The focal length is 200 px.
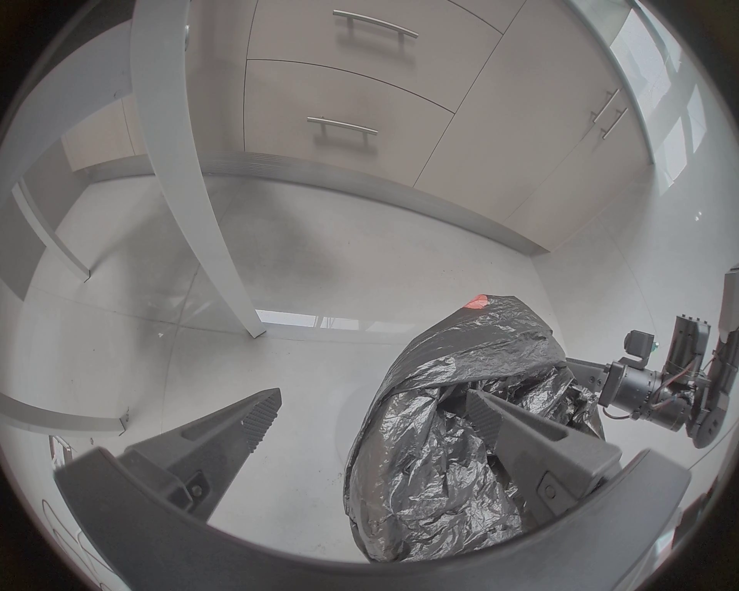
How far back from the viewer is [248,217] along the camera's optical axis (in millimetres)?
425

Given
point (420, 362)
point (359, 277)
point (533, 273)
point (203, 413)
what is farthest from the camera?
point (533, 273)

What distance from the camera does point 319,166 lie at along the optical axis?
49.3 cm

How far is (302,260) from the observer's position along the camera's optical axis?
41.9 cm

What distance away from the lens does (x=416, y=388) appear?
0.095 meters

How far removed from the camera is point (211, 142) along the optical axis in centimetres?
33.0

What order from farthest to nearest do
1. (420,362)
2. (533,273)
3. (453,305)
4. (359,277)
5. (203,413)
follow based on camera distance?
(533,273)
(453,305)
(359,277)
(203,413)
(420,362)

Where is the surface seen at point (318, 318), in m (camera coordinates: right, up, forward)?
(-0.095, -0.039, 0.371)

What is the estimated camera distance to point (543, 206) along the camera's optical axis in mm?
520

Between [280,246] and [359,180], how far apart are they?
0.319 m

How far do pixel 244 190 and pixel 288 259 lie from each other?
0.941ft

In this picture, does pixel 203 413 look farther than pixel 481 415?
Yes

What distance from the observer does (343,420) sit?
0.297 metres

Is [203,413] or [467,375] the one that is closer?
[467,375]

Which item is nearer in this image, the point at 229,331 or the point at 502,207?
the point at 229,331

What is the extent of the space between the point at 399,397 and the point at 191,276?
0.442 meters

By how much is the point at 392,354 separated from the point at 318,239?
12.38 inches

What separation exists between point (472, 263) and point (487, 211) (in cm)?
18.6

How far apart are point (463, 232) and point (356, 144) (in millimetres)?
510

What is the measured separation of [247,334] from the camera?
1.018 ft

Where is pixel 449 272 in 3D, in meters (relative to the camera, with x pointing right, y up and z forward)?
(0.237, 0.073, 0.556)

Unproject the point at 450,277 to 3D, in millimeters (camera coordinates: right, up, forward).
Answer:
(238, 58, 549)

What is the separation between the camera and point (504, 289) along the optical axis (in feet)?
2.051
